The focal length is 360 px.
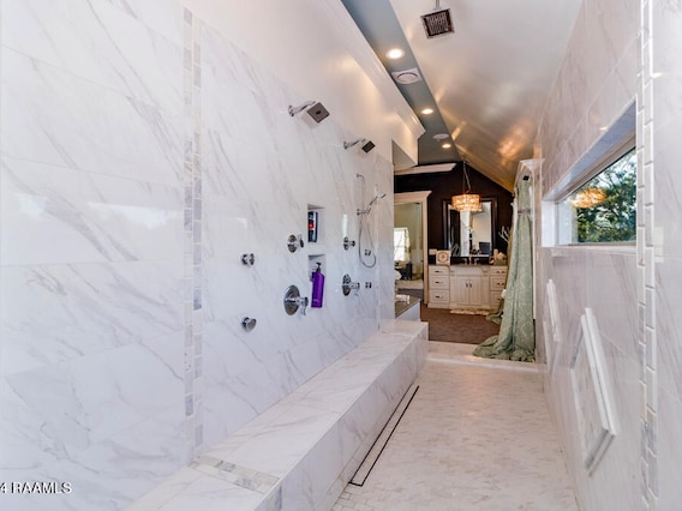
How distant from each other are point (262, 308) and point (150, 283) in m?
0.66

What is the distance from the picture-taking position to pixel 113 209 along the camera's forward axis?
115cm

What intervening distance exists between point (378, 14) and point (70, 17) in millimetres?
2234

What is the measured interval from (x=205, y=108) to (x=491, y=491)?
2.26 metres

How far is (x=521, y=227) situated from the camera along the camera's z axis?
3.83 meters

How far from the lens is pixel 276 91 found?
6.37 ft

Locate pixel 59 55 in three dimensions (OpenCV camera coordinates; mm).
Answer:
(-788, -559, 1011)

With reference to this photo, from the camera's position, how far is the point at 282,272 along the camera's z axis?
202 cm

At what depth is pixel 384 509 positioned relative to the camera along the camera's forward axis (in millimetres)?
1692

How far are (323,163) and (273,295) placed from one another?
1009 mm

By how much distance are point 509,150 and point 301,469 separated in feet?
14.0

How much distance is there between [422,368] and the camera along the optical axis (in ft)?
11.7

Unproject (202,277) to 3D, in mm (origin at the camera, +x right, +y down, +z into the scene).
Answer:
(-572, 92, 1484)

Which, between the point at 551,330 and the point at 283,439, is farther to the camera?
the point at 551,330

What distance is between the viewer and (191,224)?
1436mm

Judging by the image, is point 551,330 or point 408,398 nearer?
point 551,330

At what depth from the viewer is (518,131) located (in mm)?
3570

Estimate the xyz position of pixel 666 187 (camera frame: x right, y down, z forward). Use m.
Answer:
(0.73, -0.15, 0.79)

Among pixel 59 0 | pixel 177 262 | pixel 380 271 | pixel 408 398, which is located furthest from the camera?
pixel 380 271

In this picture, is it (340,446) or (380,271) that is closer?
(340,446)

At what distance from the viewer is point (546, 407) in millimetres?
2697

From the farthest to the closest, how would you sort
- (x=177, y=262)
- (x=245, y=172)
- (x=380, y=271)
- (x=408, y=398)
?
(x=380, y=271) → (x=408, y=398) → (x=245, y=172) → (x=177, y=262)

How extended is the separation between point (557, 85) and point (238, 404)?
2490mm
